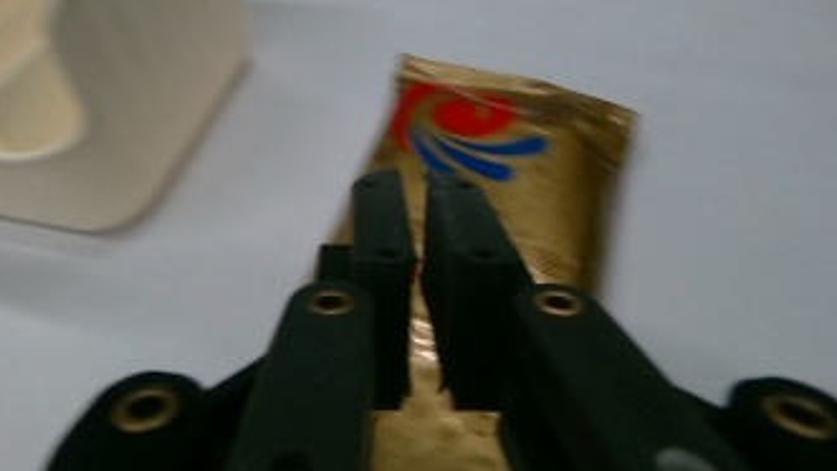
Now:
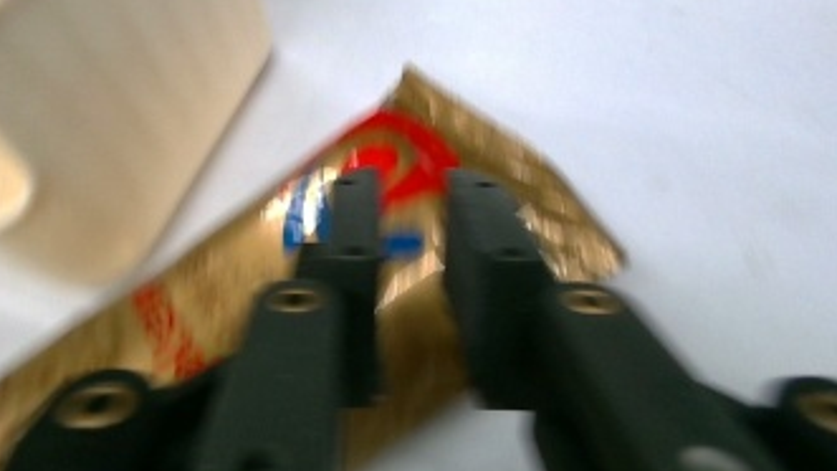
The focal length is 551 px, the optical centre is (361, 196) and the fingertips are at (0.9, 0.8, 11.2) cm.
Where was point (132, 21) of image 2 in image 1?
[157, 11]
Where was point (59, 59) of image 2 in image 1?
[109, 29]
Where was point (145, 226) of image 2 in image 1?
[146, 185]
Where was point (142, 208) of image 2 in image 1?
[149, 167]
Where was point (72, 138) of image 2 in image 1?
[112, 91]
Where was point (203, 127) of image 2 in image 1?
[196, 107]
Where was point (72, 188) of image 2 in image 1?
[108, 132]
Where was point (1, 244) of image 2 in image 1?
[48, 170]
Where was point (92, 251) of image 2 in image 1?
[111, 194]
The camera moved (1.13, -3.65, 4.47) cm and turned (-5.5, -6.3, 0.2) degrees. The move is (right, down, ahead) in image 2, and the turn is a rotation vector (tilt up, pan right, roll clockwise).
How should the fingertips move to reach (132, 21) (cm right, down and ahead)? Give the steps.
In image 1: (157, 11)
Lens distortion: small
With the camera's turn undone = (157, 11) rotated by (5.5, 6.3, -0.2) degrees = (217, -42)
Disparity in x = 217 - 132 = 85 px
Pixels from centre = 217 - 361 = -144 px
Depth = (focal length * move right - pixels from centre * move ahead) / disparity = (551 * 1.13 - (-144) * 4.47) / 85 = (622.63 - (-643.68)) / 85 = 1266.31 / 85 = 14.9 cm
Right of the camera = (x - centre x) * depth / focal length = (132 - 361) * 14.9 / 551 = -6.2 cm
Down from the camera = (y - centre y) * depth / focal length = (21 - 196) * 14.9 / 551 = -4.7 cm
From the fingertips = (right, down, depth) - fingertips = (-6.2, -4.7, 14.9) - (0.9, 0.8, 11.2) = (-7.1, -5.5, 3.7) cm
Is that point where the fingertips would close? no
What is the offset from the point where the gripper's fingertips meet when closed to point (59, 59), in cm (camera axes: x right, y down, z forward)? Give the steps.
In image 1: (109, 29)
Lens distortion: small
With the camera's turn undone = (109, 29) rotated by (5.5, 6.3, -0.2) degrees = (171, -21)
Disparity in x = 171 - 59 = 112 px
Pixels from centre = 171 - 361 = -190 px
Depth = (focal length * move right - pixels from centre * move ahead) / disparity = (551 * 1.13 - (-190) * 4.47) / 112 = (622.63 - (-849.3)) / 112 = 1471.93 / 112 = 13.1 cm
Right of the camera = (x - centre x) * depth / focal length = (59 - 361) * 13.1 / 551 = -7.2 cm
Down from the camera = (y - centre y) * depth / focal length = (59 - 196) * 13.1 / 551 = -3.3 cm
From the fingertips = (right, down, depth) - fingertips = (-7.2, -3.3, 13.1) - (0.9, 0.8, 11.2) = (-8.1, -4.1, 1.9) cm
Is that point where the fingertips would close? no
